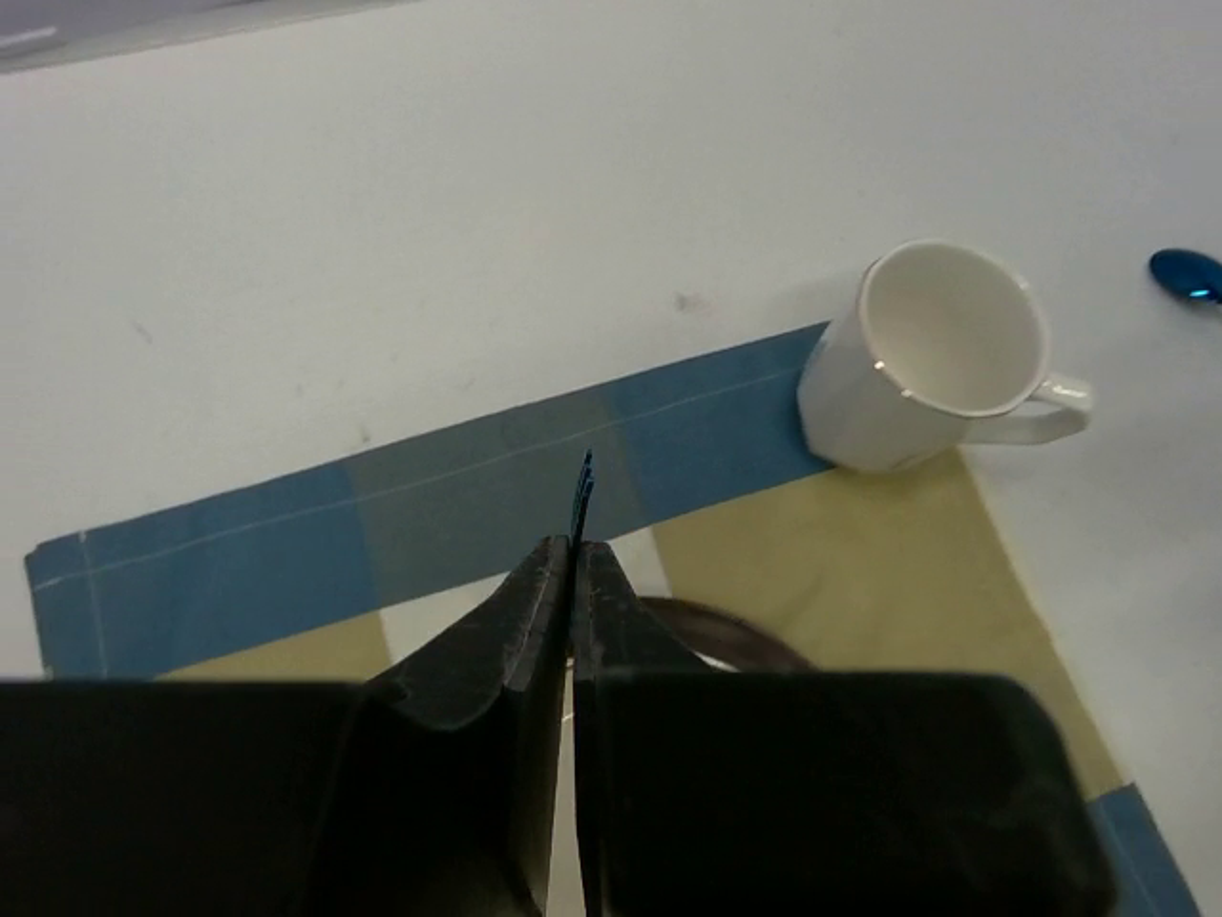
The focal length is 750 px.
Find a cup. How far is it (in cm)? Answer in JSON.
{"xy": [927, 367], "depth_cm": 36.0}
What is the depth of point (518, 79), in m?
0.466
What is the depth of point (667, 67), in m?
0.479
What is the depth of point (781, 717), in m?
0.033
